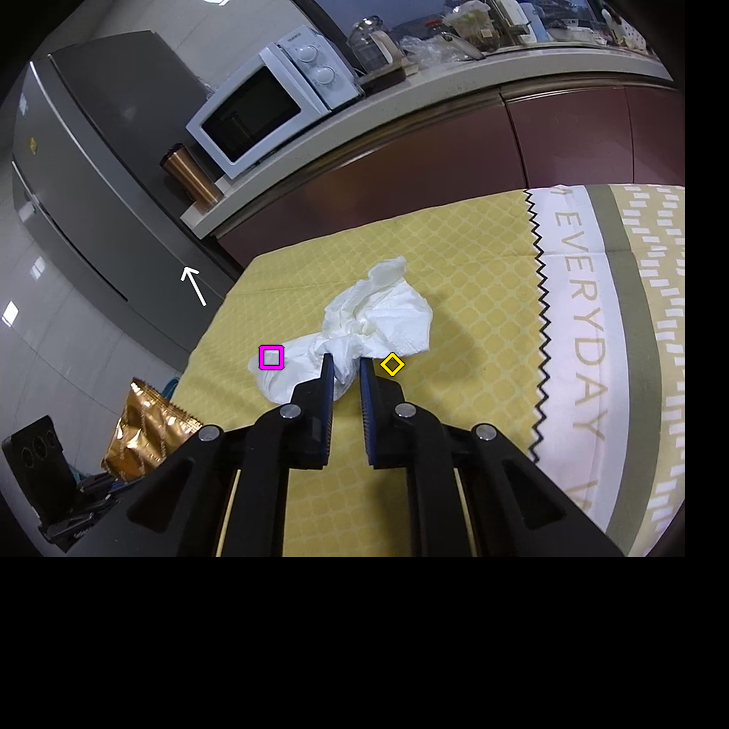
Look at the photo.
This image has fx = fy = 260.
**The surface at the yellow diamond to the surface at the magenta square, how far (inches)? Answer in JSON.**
{"answer_in": 2.7}

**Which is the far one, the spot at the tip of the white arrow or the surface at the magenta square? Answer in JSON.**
{"answer": "spot at the tip of the white arrow"}

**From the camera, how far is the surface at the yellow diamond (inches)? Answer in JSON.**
{"answer_in": 5.8}

